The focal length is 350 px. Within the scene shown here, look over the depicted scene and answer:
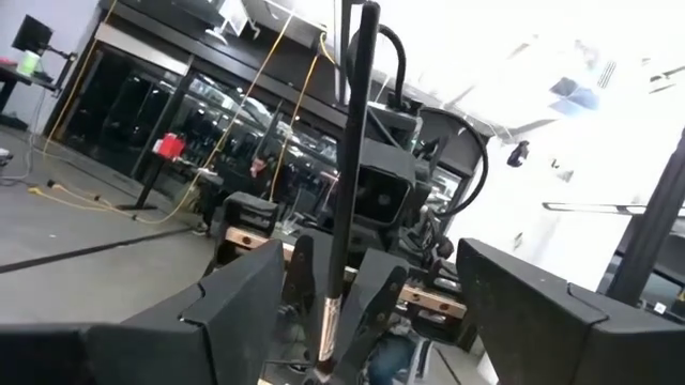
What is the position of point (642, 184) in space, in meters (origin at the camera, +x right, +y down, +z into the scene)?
(2.930, -0.113, 3.366)

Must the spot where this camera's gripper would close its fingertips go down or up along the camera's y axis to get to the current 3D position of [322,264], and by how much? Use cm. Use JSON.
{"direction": "down", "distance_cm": 2.4}

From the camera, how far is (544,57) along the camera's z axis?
3188 mm

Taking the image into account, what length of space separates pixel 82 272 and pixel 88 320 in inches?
24.83

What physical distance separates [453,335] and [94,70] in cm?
619.1

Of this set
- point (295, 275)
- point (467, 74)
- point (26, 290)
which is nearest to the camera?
point (295, 275)

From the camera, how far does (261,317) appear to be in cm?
8.4

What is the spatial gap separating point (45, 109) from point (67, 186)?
144.2cm

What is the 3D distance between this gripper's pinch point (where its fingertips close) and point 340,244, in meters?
0.028

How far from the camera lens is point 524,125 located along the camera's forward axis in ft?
15.079

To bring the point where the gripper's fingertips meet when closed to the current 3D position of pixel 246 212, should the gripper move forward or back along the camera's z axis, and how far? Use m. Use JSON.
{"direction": "forward", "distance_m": 0.132}

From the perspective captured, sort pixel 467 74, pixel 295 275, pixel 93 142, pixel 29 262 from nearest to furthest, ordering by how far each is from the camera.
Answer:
1. pixel 295 275
2. pixel 29 262
3. pixel 467 74
4. pixel 93 142

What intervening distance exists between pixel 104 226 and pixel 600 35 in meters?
4.790

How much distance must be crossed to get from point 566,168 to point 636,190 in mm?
818

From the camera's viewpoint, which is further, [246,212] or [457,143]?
[457,143]

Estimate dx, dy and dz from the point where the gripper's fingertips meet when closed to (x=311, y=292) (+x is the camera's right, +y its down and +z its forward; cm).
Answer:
(-3.0, 4.0, 10.1)

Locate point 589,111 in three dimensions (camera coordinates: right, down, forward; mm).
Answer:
(2454, -845, 3440)

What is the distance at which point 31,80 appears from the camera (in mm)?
3333

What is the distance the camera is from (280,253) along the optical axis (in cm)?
9.8

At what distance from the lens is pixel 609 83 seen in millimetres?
3039

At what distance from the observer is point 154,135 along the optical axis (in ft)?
16.145

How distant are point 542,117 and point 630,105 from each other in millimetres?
1081

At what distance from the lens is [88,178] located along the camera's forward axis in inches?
184.97

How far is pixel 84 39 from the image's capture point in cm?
465.0

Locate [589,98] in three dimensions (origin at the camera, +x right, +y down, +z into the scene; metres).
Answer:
(2.346, -0.931, 3.287)

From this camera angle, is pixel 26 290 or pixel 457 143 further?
pixel 457 143

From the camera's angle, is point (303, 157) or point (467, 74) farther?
point (303, 157)
